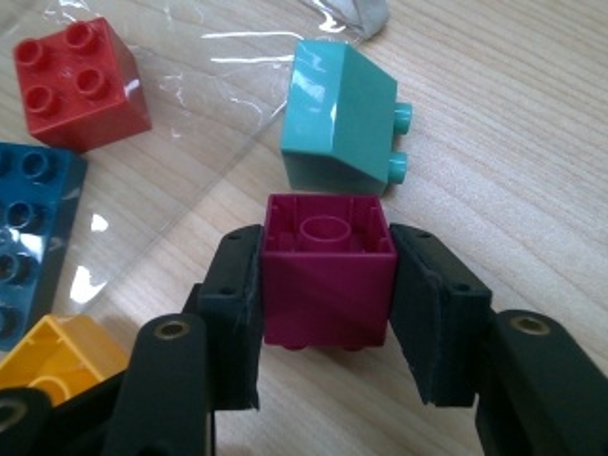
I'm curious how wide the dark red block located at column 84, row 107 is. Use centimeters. 3.6 centimeters
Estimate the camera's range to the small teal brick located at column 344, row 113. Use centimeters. 10.5 centimeters
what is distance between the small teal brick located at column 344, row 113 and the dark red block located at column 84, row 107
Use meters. 0.078 meters
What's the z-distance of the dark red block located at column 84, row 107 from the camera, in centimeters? 12.3 centimeters
